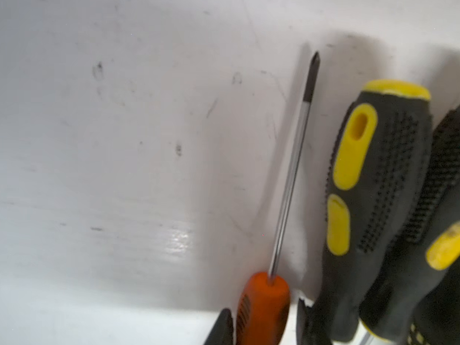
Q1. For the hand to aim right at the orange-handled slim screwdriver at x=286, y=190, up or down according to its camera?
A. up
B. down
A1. A. up

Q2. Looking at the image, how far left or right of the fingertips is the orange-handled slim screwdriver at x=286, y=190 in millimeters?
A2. 8mm right

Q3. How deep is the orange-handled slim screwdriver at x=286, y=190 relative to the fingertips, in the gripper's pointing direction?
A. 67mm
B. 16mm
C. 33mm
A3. B. 16mm

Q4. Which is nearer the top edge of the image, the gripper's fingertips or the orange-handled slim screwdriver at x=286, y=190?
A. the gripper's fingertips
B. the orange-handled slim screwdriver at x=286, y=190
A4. B. the orange-handled slim screwdriver at x=286, y=190

